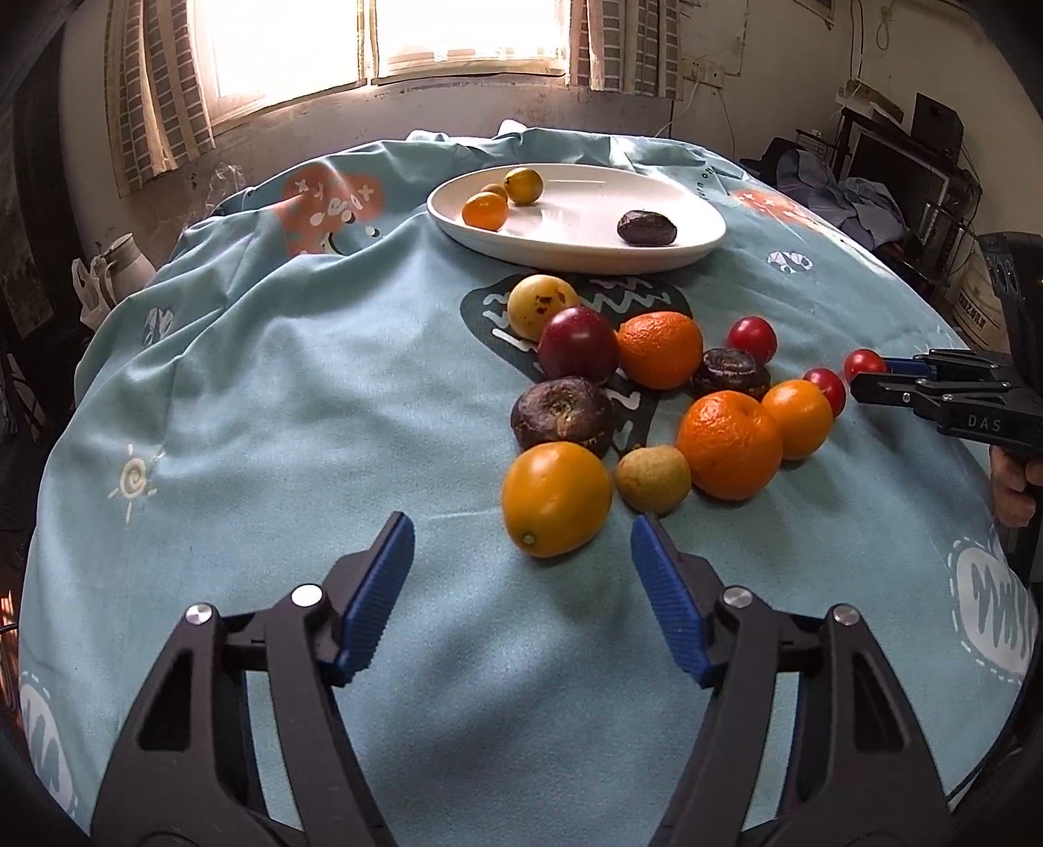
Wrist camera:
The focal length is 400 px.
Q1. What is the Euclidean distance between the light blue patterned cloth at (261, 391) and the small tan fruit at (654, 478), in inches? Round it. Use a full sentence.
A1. As the crow flies, the light blue patterned cloth at (261, 391) to the small tan fruit at (654, 478) is 8 inches.

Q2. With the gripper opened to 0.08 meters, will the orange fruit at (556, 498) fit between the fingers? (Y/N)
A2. Y

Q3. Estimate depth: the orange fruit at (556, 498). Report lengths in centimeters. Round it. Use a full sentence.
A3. Seen from the camera, the orange fruit at (556, 498) lies at a depth of 12 centimeters.

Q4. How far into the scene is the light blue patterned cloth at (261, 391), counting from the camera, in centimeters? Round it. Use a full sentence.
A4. In camera coordinates, the light blue patterned cloth at (261, 391) has a depth of 19 centimeters.

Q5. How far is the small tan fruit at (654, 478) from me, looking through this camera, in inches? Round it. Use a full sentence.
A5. From the lens, the small tan fruit at (654, 478) is about 5 inches away.

